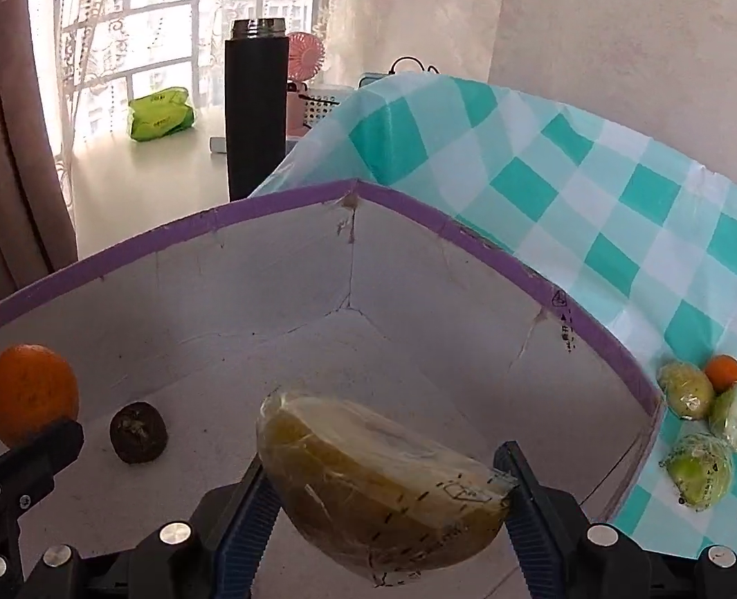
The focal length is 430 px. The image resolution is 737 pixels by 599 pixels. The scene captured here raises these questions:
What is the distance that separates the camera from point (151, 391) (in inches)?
11.00

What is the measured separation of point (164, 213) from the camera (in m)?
0.46

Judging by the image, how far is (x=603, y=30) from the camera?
0.66m

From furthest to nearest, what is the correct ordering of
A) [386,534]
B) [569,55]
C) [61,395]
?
1. [569,55]
2. [61,395]
3. [386,534]

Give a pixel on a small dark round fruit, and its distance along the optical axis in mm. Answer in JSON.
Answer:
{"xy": [139, 433], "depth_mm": 230}

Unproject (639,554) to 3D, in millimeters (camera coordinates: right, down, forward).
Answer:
(50, 46, 57)

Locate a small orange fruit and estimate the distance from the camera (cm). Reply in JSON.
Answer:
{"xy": [725, 372], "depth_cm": 27.8}

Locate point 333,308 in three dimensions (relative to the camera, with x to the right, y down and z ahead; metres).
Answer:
(-0.029, 0.007, 0.351)

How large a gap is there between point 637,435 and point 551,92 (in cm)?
89.5

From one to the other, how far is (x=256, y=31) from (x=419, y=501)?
0.42 metres

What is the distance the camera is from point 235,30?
0.34 m

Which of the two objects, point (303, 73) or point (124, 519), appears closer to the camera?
point (124, 519)

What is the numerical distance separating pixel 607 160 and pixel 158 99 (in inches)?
30.59

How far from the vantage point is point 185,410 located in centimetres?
27.2

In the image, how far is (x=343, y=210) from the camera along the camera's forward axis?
298mm

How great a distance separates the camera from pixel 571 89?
2.560 feet

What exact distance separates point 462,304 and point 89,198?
0.54m

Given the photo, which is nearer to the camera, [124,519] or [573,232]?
[124,519]

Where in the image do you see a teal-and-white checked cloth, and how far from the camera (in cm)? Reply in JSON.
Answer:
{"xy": [630, 212], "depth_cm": 38.9}

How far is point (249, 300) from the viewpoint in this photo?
300 mm
